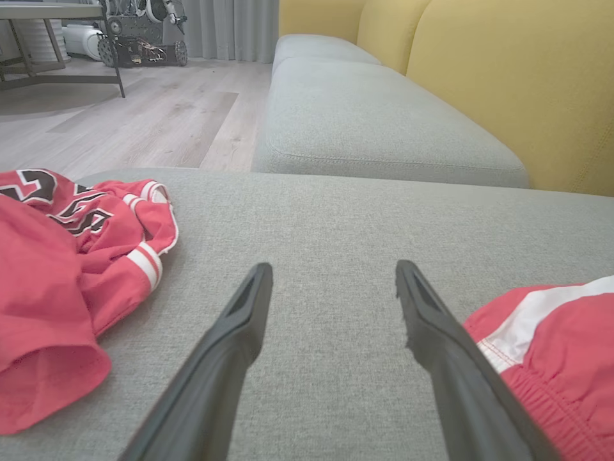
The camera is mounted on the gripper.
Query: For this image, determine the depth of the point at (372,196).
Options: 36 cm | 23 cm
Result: 36 cm
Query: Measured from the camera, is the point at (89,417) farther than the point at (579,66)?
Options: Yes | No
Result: No
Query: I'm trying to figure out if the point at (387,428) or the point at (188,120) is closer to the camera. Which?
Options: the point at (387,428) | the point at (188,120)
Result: the point at (387,428)
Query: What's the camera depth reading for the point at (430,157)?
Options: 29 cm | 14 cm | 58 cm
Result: 58 cm
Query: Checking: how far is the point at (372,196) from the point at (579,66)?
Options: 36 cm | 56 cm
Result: 56 cm
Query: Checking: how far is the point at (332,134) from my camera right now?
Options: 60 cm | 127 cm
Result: 60 cm
